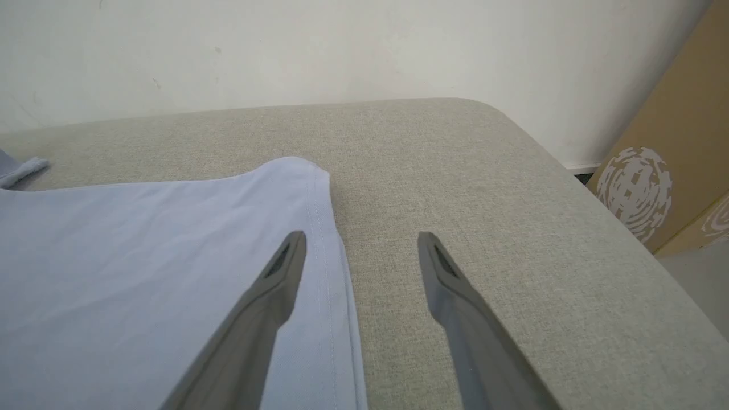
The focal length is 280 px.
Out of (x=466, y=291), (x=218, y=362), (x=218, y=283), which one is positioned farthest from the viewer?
(x=218, y=283)

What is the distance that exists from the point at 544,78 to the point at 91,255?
2.470 feet

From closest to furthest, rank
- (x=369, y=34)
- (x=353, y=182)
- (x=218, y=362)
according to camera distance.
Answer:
(x=218, y=362) → (x=353, y=182) → (x=369, y=34)

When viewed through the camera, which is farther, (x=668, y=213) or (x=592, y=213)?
(x=668, y=213)

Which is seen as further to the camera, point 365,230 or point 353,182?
point 353,182

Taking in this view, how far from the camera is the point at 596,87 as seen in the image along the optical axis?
0.604 metres

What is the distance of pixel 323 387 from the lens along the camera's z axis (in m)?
0.157

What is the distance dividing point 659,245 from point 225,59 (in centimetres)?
94.5

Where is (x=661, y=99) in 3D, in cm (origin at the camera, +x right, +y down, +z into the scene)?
(61.6, -21.4, 54.5)

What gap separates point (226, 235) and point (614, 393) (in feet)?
0.919

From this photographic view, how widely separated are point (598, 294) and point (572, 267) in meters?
0.025

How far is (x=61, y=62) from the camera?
1.425 feet

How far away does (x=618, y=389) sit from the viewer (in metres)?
0.163

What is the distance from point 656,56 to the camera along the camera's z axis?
22.28 inches

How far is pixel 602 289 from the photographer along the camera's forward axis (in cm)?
20.6

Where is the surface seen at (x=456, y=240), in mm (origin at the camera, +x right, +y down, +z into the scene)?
(76, 30, 226)

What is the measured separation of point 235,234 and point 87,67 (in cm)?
49.7

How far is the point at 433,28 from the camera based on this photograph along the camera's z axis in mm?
483

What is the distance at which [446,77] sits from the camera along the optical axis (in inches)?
21.63

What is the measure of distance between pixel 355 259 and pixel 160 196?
18.3cm

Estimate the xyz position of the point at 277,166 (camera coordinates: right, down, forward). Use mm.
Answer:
(-83, -36, 273)

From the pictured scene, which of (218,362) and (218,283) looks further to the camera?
(218,283)

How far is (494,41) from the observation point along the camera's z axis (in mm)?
511
